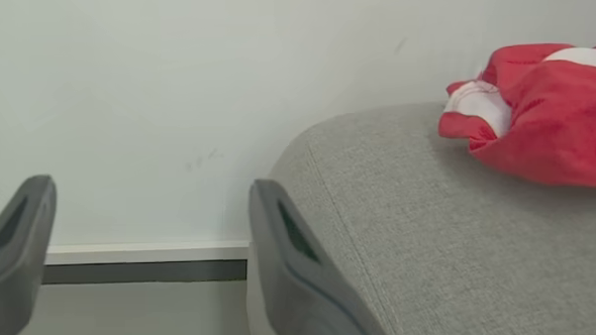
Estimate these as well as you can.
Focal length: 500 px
Distance of point [87, 303] from the lens?
about 65.4cm
Distance of point [163, 324] from the lens?
about 64.6cm
Distance of point [540, 18] from the lens?
about 61.3cm
Distance of point [489, 123] from the lens?
about 35.1cm
Distance of point [417, 215] from the lens?
about 33.9cm
Distance of point [76, 128] from the lens?
about 55.3cm
Judge whether point [550, 48] lies more than 27cm away from the camera. (yes/no)
yes
What is the distance between point [76, 128] and point [489, 123], measured point to point?
about 43.2cm
